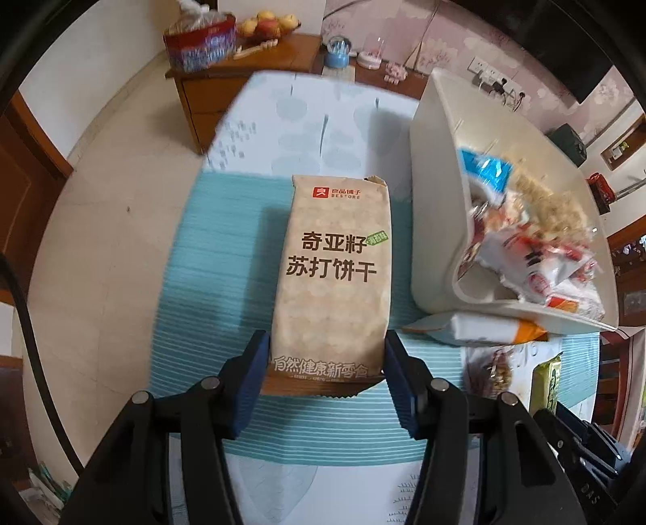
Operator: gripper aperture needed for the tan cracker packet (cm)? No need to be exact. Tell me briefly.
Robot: Width-wise, the tan cracker packet comes in at 5 centimeters.
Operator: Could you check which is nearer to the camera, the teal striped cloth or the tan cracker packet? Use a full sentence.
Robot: Of the teal striped cloth and the tan cracker packet, the one in front from the camera's view is the tan cracker packet.
